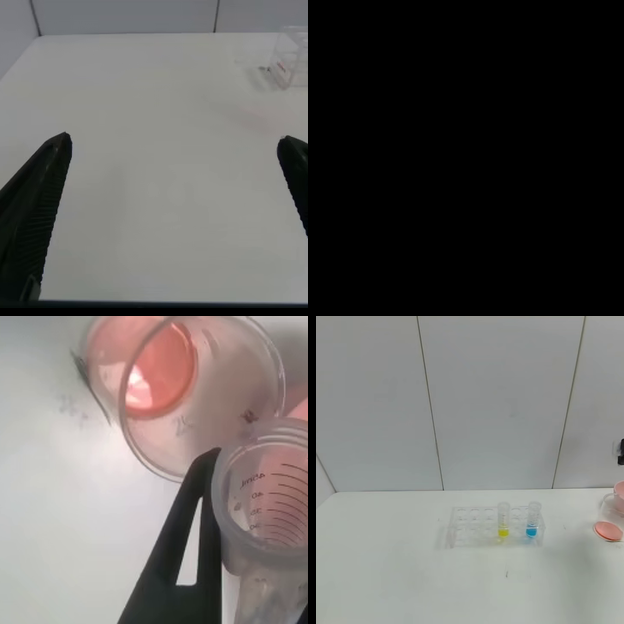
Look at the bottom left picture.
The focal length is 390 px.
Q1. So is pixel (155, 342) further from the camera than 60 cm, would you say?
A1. No

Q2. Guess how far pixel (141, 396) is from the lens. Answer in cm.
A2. 27.0

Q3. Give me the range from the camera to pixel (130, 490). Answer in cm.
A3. 29.6

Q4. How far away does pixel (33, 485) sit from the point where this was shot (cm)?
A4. 27.4

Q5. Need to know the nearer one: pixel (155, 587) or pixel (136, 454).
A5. pixel (155, 587)

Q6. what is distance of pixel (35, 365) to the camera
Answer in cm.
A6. 24.8

